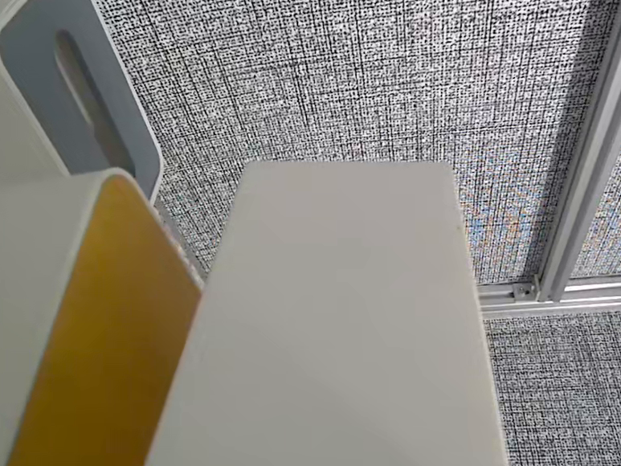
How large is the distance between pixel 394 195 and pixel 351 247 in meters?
0.021

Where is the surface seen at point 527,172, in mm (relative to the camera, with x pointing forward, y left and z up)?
(600, -240, 63)

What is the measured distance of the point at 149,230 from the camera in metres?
0.140

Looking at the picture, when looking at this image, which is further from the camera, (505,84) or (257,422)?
(505,84)

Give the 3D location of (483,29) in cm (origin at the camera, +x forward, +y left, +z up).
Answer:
(46.2, -14.8, 16.4)

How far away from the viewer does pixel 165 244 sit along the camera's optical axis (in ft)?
0.484

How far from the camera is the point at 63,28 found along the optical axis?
0.332 metres

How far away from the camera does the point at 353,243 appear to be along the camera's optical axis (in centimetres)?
11.5

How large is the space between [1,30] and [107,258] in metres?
0.223

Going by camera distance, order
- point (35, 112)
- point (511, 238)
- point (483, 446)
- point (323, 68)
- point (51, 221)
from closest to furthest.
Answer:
point (483, 446) < point (51, 221) < point (35, 112) < point (323, 68) < point (511, 238)

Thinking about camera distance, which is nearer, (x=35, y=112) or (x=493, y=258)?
(x=35, y=112)

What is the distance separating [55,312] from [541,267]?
0.711m

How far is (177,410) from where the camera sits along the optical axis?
87mm

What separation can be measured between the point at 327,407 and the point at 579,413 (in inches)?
28.93

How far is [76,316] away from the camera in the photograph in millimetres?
108

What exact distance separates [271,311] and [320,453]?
2.8 centimetres

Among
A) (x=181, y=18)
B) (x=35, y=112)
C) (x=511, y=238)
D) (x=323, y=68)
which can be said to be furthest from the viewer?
(x=511, y=238)

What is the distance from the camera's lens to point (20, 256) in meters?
0.113

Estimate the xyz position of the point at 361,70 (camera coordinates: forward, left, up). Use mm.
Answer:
(499, -48, 141)

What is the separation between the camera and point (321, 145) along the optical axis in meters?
0.575

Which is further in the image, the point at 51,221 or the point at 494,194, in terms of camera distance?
the point at 494,194

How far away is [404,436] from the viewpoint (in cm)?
8.3

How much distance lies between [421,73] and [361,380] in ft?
1.481
